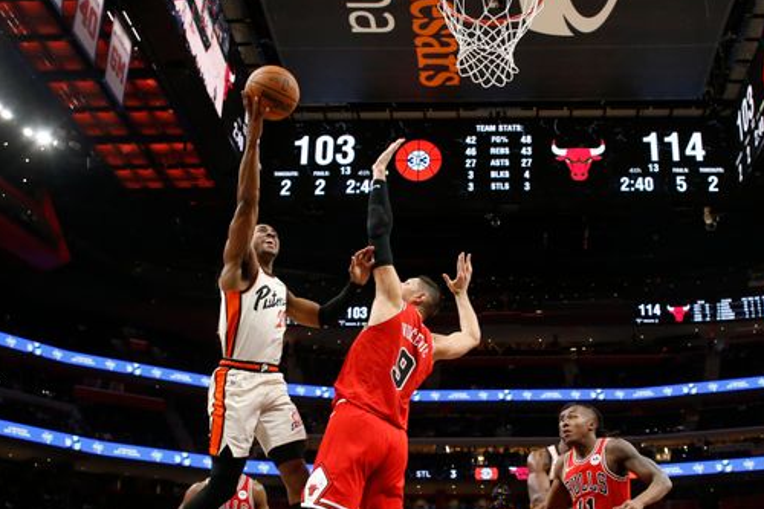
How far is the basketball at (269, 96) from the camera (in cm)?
484.8
